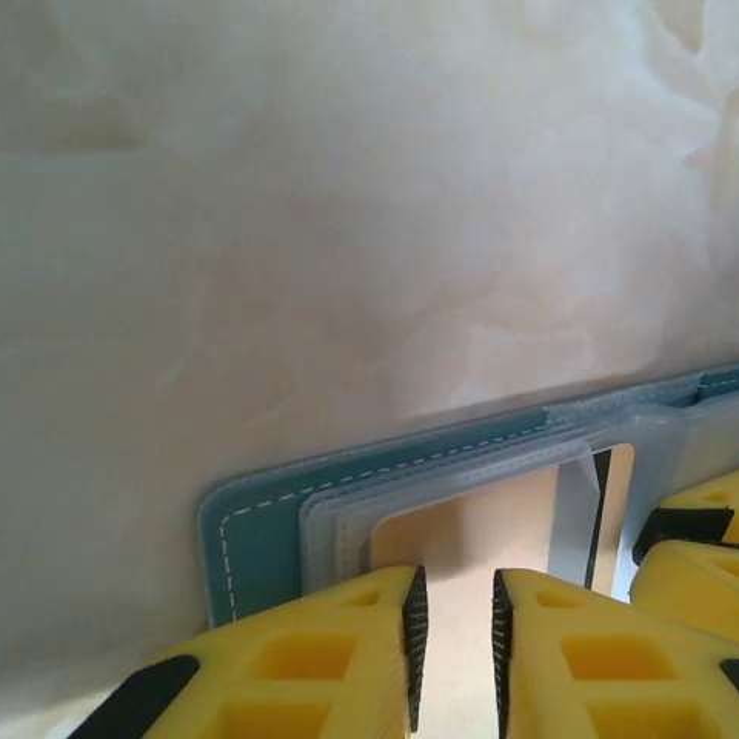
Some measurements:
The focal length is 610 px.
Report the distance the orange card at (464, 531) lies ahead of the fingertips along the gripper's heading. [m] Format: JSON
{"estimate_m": 0.010}
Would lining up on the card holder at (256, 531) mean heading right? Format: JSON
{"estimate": false}
